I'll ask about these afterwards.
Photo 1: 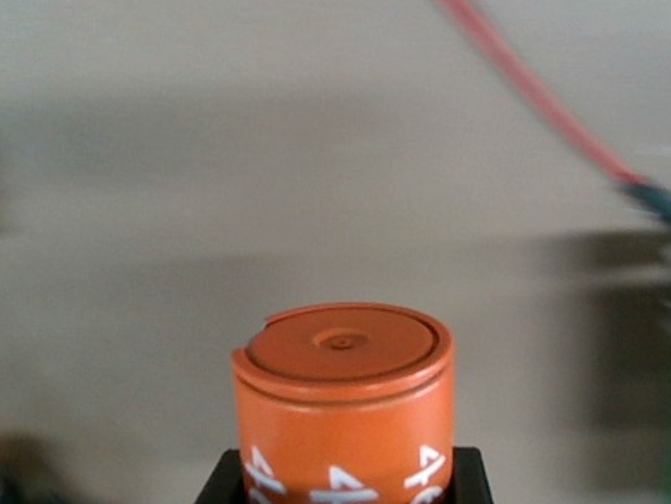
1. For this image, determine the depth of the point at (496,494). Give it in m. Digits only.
0.275
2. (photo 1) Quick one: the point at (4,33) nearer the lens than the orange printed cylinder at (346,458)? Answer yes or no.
No.
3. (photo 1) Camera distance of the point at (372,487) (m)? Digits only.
0.122
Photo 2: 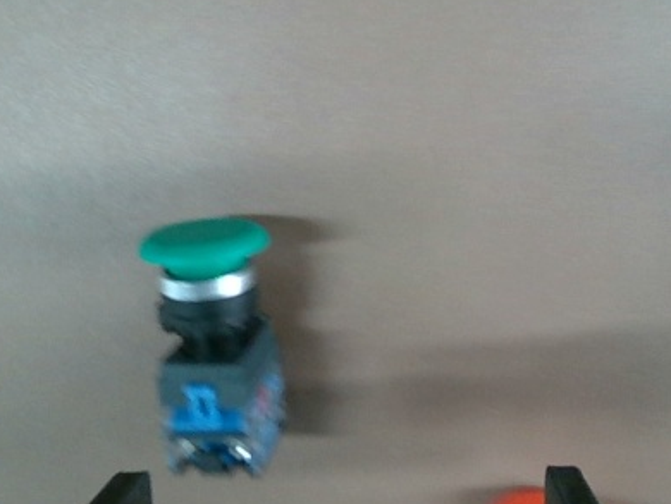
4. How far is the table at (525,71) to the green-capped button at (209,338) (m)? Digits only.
0.127
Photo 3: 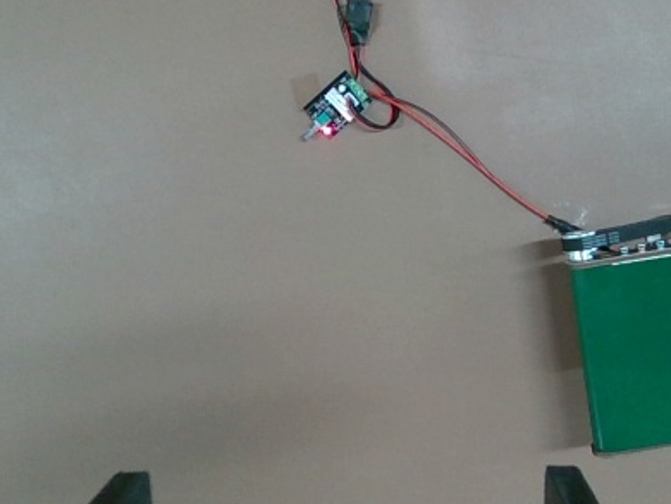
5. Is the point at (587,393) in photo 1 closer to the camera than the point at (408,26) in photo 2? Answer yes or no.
No.
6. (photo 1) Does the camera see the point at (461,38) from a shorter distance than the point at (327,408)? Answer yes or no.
No.
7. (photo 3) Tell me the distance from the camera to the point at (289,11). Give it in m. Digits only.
0.563
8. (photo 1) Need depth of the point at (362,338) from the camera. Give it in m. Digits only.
0.137
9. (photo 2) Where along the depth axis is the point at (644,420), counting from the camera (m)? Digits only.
0.217
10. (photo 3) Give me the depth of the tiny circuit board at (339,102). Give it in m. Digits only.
0.559
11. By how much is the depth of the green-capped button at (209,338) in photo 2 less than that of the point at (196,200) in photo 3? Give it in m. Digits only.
0.382
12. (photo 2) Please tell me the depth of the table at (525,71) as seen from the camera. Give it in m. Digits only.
0.201
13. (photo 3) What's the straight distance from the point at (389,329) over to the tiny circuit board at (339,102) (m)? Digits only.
0.201
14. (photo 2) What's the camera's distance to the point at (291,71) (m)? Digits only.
0.216
